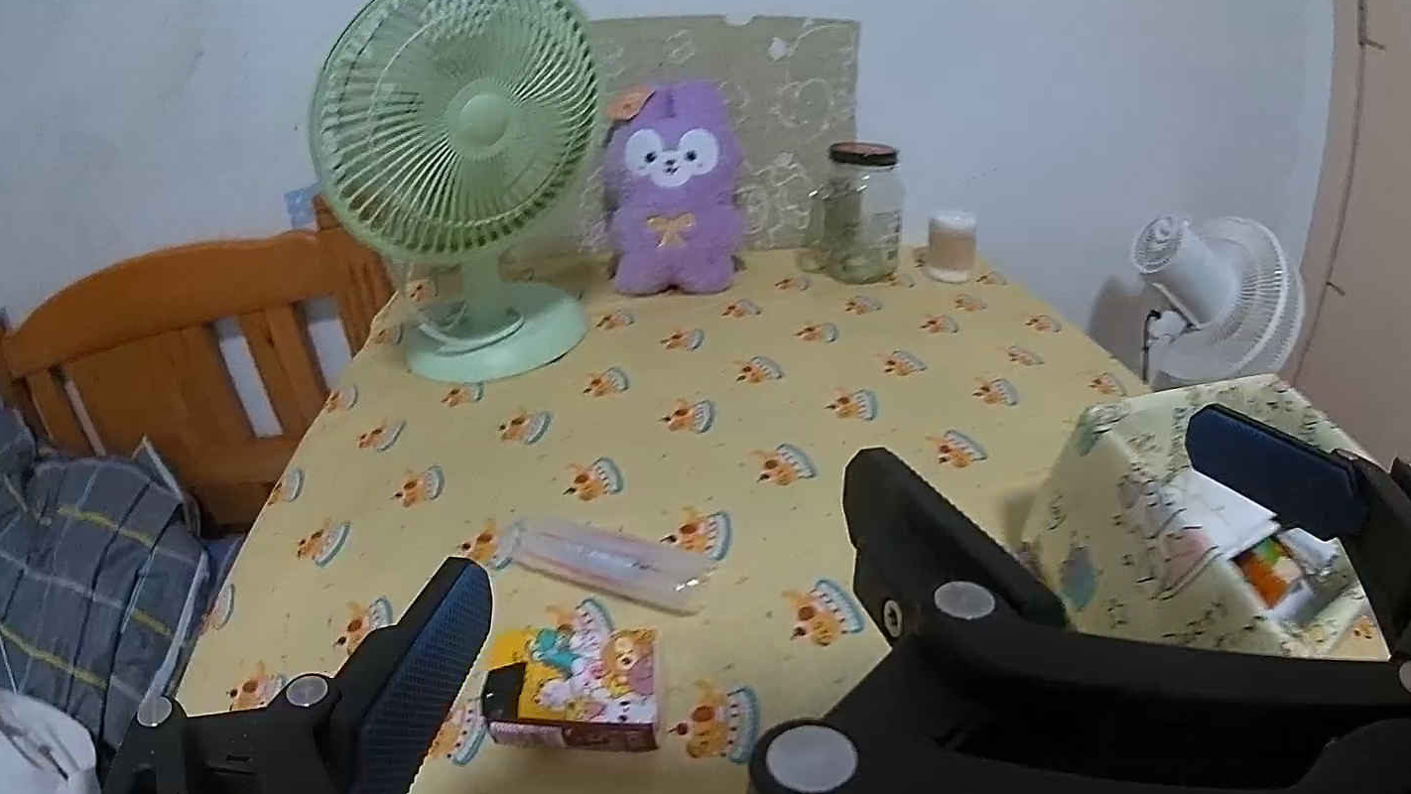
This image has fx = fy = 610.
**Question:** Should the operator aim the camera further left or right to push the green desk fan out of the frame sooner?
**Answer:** right

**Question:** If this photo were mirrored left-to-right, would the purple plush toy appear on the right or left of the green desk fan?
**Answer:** left

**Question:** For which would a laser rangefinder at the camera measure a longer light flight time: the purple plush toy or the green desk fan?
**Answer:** the purple plush toy

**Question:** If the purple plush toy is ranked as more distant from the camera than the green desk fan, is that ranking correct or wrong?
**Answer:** correct

